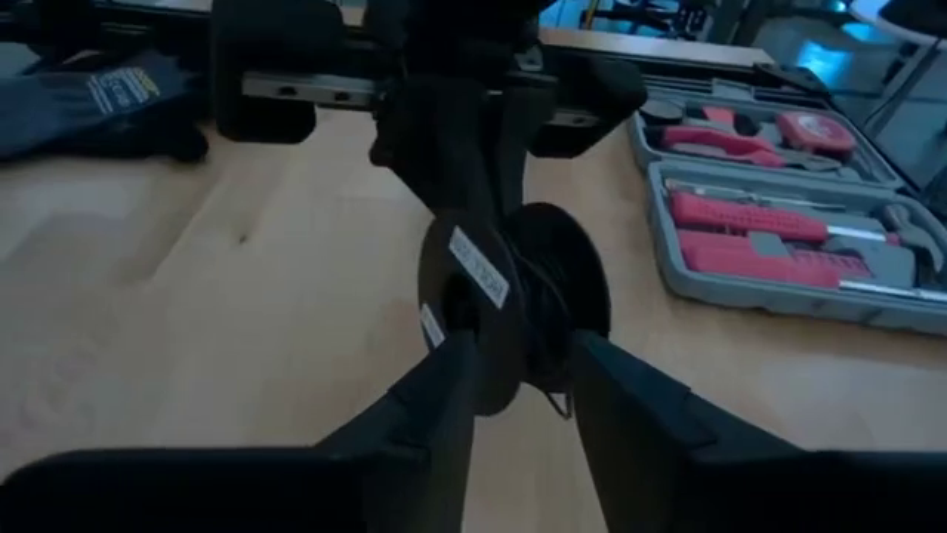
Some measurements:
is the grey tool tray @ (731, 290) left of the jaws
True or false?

False.

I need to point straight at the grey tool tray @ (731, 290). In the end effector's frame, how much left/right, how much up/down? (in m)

You'd move 0.137 m right and 0.054 m down.

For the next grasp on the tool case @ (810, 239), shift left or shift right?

Pretty sure it's right.

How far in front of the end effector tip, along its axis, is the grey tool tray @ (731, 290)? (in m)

Roughly 0.160 m ahead of the tips.

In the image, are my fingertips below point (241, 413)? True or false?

False.

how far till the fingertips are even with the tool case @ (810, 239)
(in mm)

About 214 mm along the axis.

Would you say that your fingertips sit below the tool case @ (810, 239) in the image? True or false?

True.

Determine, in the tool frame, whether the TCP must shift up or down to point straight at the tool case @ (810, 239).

It's down in the gripper's frame.

